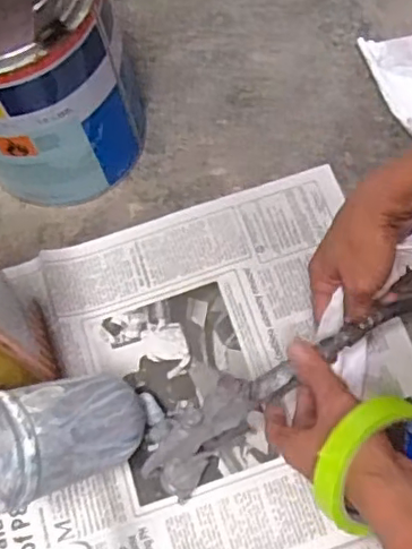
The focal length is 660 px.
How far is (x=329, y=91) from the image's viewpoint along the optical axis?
671 mm

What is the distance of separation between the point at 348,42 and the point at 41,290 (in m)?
0.407

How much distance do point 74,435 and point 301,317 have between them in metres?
0.232

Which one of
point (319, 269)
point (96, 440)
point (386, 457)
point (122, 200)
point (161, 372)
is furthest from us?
point (122, 200)

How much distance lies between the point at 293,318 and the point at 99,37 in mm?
285

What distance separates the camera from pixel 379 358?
573 millimetres

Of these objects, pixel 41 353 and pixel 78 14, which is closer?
pixel 78 14

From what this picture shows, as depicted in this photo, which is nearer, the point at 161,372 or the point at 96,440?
the point at 96,440

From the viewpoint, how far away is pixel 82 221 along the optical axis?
0.638 meters

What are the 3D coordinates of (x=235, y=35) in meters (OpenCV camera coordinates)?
(0.033, -0.257, 0.704)

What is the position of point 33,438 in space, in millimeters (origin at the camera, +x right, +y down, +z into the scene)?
(-112, 107, 431)

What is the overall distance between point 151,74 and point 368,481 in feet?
1.546

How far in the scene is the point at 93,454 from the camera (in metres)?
0.464

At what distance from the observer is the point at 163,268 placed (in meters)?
0.613

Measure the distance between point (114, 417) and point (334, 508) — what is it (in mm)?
166

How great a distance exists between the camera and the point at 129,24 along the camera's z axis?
71.0 centimetres

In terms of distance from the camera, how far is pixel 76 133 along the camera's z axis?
54.7 cm

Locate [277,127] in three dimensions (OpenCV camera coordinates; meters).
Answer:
(0.073, -0.149, 0.661)

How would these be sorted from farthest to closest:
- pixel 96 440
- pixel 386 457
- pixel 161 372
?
pixel 161 372, pixel 96 440, pixel 386 457

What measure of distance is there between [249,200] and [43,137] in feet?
0.661

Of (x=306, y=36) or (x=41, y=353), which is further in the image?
(x=306, y=36)

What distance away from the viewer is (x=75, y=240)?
632 millimetres

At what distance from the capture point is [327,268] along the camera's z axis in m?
0.520
